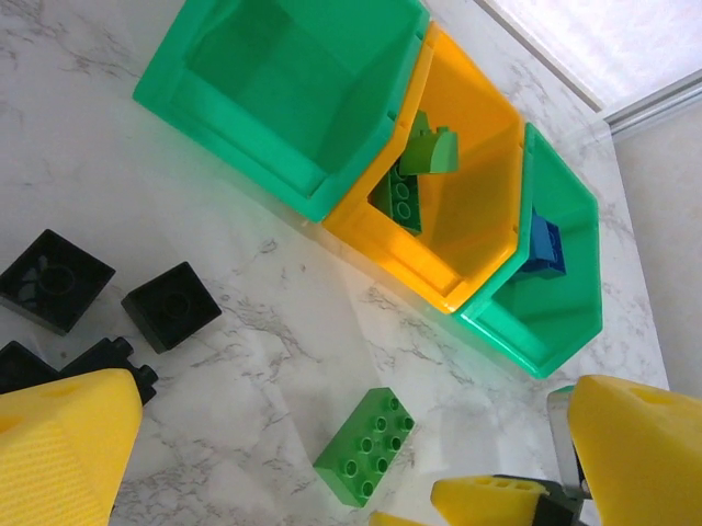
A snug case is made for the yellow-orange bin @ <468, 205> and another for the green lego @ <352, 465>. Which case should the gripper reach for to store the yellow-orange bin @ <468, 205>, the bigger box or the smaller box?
The bigger box
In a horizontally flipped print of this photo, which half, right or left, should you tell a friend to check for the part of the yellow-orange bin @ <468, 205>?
Left
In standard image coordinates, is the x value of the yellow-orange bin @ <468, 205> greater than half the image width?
Yes
